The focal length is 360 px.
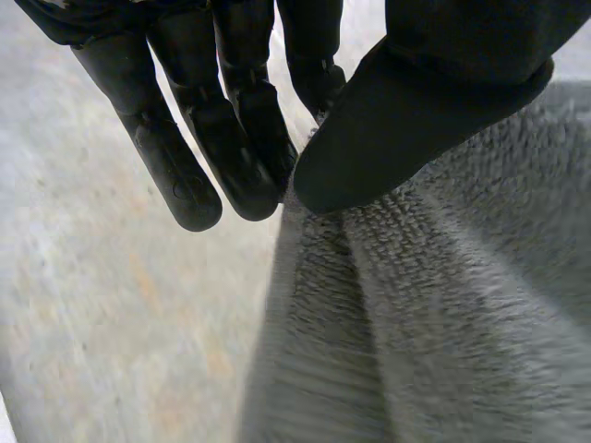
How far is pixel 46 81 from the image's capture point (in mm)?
690

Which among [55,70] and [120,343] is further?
[55,70]

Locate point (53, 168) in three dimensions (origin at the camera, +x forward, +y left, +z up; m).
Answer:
(0.619, 0.419, 0.097)

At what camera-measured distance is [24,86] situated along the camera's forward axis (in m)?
0.685

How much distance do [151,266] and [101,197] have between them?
0.156m

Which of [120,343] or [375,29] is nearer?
[120,343]

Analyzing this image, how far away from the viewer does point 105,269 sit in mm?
558

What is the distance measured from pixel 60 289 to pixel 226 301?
0.828 ft

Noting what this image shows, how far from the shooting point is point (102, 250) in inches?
22.38

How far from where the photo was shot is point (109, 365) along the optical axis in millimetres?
509

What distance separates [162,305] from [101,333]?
9.4 centimetres

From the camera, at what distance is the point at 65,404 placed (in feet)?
1.605

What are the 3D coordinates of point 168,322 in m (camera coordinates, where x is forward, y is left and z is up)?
(0.533, 0.189, -0.145)

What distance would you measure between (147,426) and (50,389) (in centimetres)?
14.6

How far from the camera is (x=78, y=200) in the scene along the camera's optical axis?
23.54 inches

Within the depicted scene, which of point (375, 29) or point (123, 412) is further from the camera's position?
point (375, 29)

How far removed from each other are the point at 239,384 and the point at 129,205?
0.336 m

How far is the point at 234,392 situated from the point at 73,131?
0.532 meters

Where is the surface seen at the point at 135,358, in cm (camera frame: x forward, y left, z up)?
(51.4, 23.0, -19.1)

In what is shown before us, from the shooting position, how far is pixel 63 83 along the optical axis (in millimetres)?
689

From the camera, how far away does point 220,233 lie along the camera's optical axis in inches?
23.09
